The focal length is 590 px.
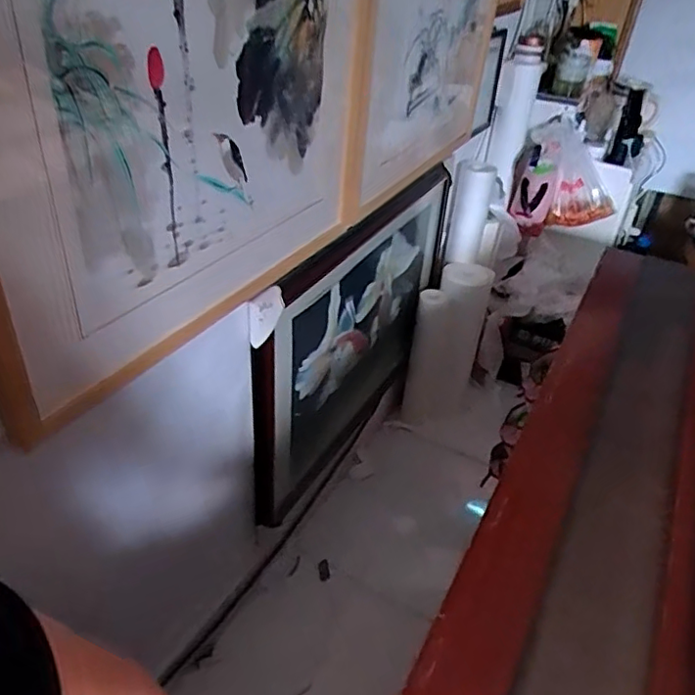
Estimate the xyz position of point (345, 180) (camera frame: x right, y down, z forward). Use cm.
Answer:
(-0.5, -31.4, 110.7)

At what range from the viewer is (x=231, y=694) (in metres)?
1.37

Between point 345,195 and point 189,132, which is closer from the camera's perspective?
point 189,132

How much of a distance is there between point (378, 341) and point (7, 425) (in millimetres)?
1133

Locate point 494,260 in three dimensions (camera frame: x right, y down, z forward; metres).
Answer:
(0.506, -0.298, 2.033)

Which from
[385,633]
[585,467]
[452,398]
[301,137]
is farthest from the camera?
[452,398]

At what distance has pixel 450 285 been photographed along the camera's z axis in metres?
1.82

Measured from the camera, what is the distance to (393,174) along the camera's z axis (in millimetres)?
1351

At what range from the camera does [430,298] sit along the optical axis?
6.074 ft

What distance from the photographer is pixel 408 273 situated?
69.79 inches

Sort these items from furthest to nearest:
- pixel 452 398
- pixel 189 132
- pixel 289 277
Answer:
pixel 452 398 → pixel 289 277 → pixel 189 132

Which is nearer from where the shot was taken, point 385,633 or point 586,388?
point 586,388

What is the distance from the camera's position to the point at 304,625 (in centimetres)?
147.3

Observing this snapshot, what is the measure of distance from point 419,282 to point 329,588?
3.080 feet

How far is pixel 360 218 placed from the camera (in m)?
1.26

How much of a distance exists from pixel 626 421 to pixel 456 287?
0.94m

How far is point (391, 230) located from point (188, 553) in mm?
906

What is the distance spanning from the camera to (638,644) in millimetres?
635

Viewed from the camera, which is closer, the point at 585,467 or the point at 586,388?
the point at 585,467

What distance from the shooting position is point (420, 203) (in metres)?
1.65

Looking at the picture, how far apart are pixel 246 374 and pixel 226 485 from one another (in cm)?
22.0

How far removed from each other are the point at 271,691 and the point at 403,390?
988mm

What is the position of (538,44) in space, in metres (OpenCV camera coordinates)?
(0.641, -1.015, 1.982)
